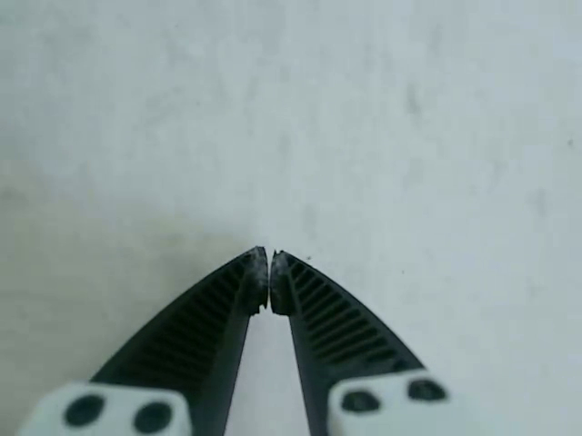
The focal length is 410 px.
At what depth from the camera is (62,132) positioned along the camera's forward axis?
138 mm

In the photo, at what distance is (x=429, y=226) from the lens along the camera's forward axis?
0.157 meters

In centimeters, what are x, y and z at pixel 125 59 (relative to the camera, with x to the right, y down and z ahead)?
(-5.5, -5.2, 14.2)

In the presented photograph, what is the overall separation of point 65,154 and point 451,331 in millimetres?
152

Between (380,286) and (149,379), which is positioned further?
(380,286)

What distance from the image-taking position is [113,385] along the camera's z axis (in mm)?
82

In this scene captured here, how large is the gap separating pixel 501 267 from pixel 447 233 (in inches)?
1.04

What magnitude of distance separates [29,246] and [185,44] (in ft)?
0.280

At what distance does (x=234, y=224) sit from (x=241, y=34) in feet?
0.223

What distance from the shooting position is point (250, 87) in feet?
0.483

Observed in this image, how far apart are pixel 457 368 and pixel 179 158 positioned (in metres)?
0.130

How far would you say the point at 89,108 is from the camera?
0.139 m

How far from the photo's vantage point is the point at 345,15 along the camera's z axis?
15.4cm

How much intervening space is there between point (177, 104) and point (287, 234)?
0.196 ft

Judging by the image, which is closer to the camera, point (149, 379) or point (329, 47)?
point (149, 379)

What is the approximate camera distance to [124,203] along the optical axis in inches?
5.50

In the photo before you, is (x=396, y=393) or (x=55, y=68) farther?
(x=55, y=68)

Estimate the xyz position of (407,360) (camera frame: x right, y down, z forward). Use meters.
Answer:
(0.027, 0.032, 0.090)

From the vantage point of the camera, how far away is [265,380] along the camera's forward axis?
0.144 m

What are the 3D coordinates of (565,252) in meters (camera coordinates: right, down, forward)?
(0.113, 0.016, 0.168)

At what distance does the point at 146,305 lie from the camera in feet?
0.457
